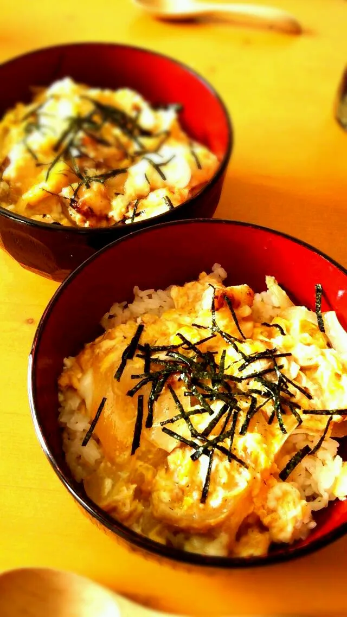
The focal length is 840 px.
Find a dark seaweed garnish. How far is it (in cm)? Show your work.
Position in the image: (137, 424)
Opposite edges: (134, 453), (141, 394)
Size in the image = √((141 − 134)² + (453 − 394)²) = 59 px
True size ≈ 2.7 cm
Depth = focal length × true size ÷ size in the image = 840 × 2.7 ÷ 59 = 38.4 cm
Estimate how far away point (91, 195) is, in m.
0.44
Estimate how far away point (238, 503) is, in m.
0.35
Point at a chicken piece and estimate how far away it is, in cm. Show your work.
Position in the image: (190, 489)
Opposite edges: (152, 492), (250, 490)
Size in the image = √((250 − 152)² + (492 − 490)²) = 98 px
True size ≈ 4.2 cm
Depth = focal length × true size ÷ size in the image = 840 × 4.2 ÷ 98 = 36.0 cm
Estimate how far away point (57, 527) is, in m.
0.38
